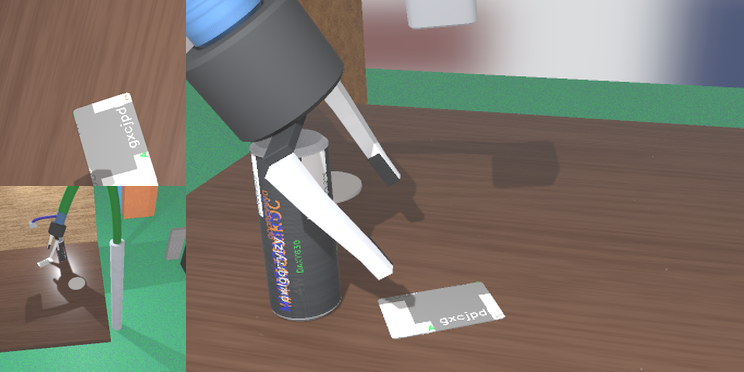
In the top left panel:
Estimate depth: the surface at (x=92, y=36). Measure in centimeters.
23.9 centimeters.
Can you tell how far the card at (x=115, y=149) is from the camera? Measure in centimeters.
21.4 centimeters.
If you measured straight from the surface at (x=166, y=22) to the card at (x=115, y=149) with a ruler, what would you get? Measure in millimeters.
121 millimeters.
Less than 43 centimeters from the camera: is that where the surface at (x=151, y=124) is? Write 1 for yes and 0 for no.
1
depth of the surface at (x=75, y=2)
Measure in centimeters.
24.9 centimeters.
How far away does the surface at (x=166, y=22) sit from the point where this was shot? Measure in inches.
9.0 inches.
